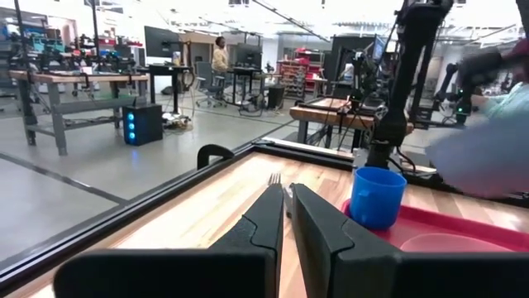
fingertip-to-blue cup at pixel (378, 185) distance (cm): 38
